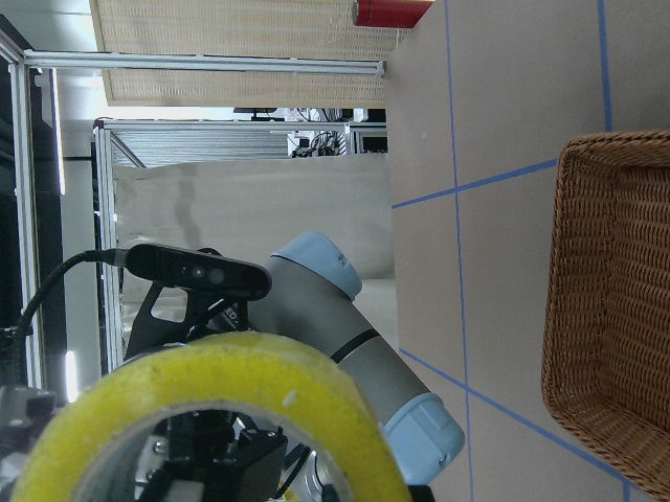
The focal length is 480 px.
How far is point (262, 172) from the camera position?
1850 millimetres

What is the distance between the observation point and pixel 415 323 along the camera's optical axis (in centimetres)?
124.0

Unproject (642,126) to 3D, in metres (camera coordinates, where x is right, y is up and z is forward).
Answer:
(0.336, 0.136, 0.528)

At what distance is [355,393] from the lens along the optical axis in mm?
133

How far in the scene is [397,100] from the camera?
126.3 centimetres

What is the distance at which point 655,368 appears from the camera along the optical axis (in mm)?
515

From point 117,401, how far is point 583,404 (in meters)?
0.61

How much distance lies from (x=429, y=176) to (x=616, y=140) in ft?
2.03

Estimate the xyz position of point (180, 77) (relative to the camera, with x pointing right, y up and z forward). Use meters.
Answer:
(-0.525, 0.583, 1.639)

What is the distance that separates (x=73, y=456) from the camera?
117mm

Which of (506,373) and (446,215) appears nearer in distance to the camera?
(506,373)

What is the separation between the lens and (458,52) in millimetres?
923

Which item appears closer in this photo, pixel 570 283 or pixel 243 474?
pixel 243 474

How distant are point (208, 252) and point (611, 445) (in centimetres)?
48.6

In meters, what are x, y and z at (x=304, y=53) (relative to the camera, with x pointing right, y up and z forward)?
(-0.110, 0.692, 1.706)

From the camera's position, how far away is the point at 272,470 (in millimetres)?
230

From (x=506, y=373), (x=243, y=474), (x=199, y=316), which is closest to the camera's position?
(x=243, y=474)

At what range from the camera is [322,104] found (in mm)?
1783

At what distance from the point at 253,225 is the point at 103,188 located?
54.5 cm

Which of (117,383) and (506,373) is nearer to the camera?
(117,383)

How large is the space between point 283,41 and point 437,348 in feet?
3.90

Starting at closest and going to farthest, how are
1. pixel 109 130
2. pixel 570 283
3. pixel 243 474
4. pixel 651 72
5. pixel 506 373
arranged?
pixel 243 474 < pixel 651 72 < pixel 570 283 < pixel 506 373 < pixel 109 130

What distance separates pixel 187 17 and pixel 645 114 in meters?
1.48
